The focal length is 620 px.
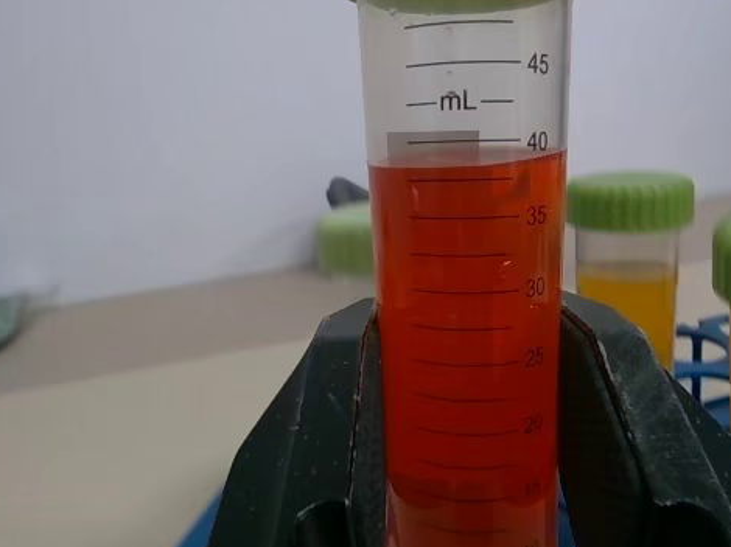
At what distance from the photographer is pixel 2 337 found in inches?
19.07

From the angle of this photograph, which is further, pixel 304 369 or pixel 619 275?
pixel 619 275

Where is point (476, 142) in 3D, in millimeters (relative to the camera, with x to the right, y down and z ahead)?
(14, -16, 75)

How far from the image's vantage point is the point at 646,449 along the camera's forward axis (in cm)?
6.0

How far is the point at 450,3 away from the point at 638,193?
0.128 meters

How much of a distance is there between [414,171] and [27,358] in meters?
0.480

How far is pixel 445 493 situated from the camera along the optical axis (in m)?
0.089

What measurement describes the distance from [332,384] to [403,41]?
42 millimetres

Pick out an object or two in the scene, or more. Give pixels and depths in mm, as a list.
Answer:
- red tube (468, 337): 80 mm

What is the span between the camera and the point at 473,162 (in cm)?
7.5

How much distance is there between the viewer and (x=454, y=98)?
0.074 meters

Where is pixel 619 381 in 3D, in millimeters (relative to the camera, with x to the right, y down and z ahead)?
(29, 12, 68)

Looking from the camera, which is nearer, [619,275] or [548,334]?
[548,334]

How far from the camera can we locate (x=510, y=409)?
8.3 cm

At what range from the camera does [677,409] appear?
2.52 inches

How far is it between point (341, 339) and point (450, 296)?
0.050 feet

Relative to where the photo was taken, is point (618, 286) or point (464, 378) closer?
point (464, 378)

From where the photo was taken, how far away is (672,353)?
0.194 metres
